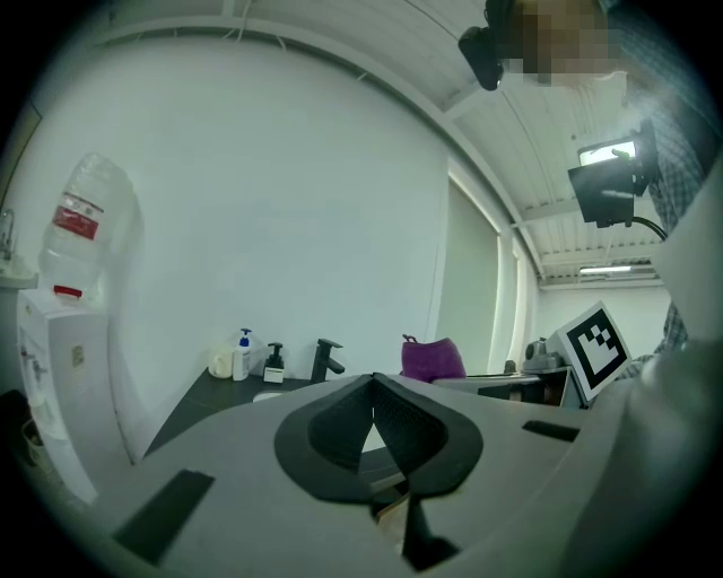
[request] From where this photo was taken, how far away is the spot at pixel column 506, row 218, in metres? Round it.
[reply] 1.97 metres
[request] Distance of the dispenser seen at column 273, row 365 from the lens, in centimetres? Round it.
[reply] 59 centimetres
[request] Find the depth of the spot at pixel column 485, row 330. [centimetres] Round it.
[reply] 184 centimetres
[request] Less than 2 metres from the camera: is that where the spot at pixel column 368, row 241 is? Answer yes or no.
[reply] Yes
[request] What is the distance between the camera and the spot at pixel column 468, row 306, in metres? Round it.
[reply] 1.58 metres
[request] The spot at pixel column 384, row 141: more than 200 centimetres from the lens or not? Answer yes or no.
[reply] No
